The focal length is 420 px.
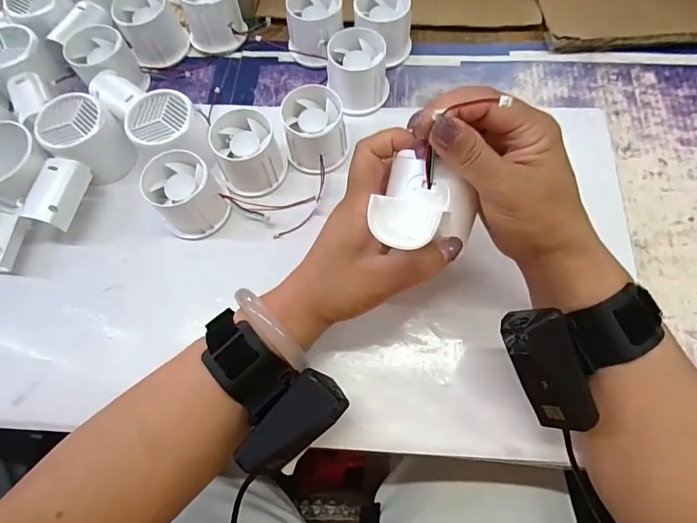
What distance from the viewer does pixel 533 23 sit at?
0.413 metres

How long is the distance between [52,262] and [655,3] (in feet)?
2.019

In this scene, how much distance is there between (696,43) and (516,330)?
1.241 ft

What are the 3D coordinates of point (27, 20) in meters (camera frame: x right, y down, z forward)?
(-0.299, -0.225, 0.390)

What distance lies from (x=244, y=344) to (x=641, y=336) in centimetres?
22.6

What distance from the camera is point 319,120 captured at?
34.7 cm

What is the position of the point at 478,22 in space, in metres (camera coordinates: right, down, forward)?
(0.131, -0.243, 0.424)

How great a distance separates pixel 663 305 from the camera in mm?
318

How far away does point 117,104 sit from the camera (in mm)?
354

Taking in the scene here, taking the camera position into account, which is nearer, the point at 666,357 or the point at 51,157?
the point at 666,357

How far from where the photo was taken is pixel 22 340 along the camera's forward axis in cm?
32.9

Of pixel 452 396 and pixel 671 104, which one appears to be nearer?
pixel 452 396

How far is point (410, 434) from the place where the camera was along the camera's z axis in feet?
0.975

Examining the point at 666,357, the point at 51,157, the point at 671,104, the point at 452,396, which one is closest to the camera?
the point at 666,357

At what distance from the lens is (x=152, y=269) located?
378mm

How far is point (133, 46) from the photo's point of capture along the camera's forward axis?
0.401m

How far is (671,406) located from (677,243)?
0.163m

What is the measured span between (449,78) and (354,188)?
0.217 metres

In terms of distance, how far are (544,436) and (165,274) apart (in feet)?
1.081

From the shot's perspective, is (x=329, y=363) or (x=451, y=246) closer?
(x=451, y=246)

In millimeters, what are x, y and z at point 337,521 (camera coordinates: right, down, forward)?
(-14, 307, 505)

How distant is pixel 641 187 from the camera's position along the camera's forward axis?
0.351m

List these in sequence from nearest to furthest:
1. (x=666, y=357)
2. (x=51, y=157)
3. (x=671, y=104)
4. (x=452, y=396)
(x=666, y=357)
(x=452, y=396)
(x=51, y=157)
(x=671, y=104)
